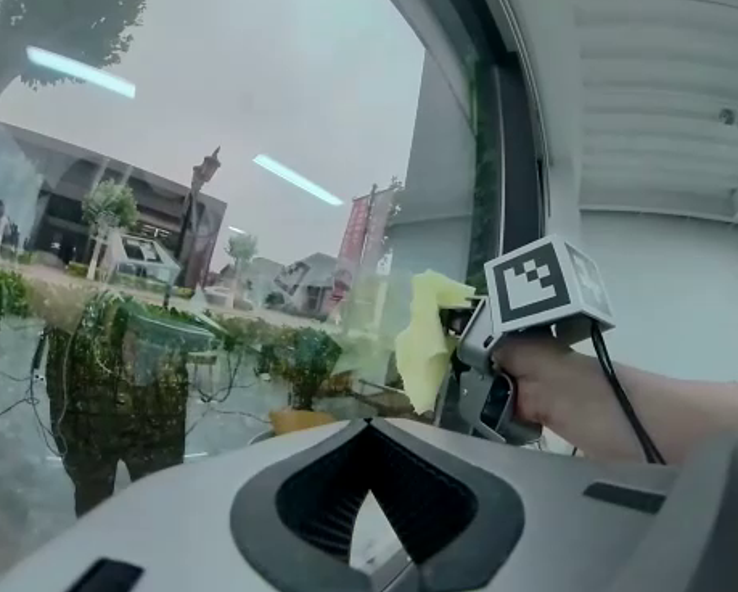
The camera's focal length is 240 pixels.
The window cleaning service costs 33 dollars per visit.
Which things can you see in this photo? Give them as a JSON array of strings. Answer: ["window", "yellow cloth", "hand-held gripper device", "cube with black and white markers", "hand and forearm", "black cable", "lamp post", "trees", "buildings", "red banner", "potted plant"]
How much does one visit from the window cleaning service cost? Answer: One visit costs 33 dollars.
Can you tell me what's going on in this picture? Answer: A person's hand is holding a gripper device with a yellow cloth against a large window, with trees, buildings and a lamp post visible in the glass.
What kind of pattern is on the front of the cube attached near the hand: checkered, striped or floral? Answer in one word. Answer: Checkered
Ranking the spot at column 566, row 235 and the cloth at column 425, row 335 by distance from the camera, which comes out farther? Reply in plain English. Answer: The spot at column 566, row 235 is further.
